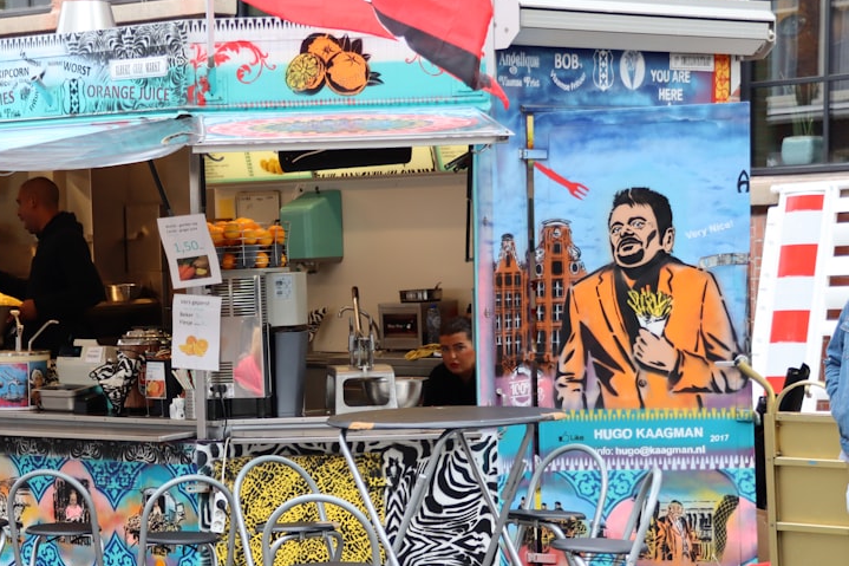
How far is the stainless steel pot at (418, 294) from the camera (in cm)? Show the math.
Edges: (399, 298), (442, 292)
Physical size ≈ 26.8 cm
Size in pixels = √((442 − 399)² + (298 − 292)²) = 43 px
Focal length ≈ 1630 px
Distance from the camera = focal length × physical size ÷ size in pixels = 1630 × 26.8 ÷ 43 = 1015.9 cm
